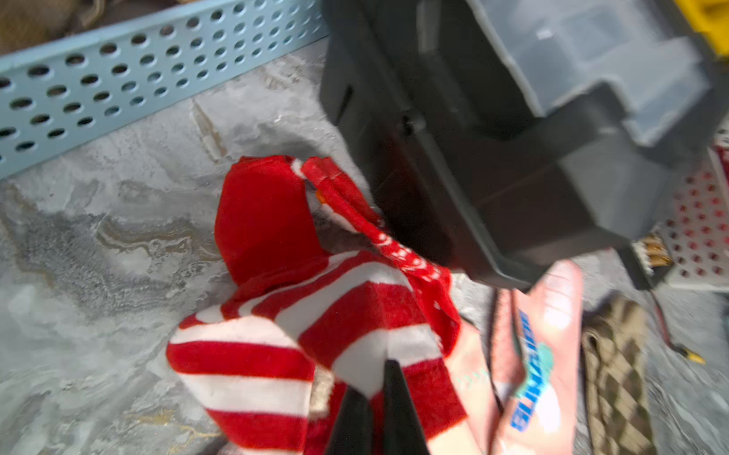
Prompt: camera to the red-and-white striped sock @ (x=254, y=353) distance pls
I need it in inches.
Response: 6.3 in or so.

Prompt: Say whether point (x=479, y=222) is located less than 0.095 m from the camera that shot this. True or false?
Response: False

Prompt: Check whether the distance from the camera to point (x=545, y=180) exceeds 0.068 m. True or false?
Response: True

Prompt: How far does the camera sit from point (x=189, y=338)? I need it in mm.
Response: Somewhere near 167 mm.

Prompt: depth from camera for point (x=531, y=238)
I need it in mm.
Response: Close to 136 mm.

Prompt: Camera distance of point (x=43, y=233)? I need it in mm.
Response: Around 192 mm.

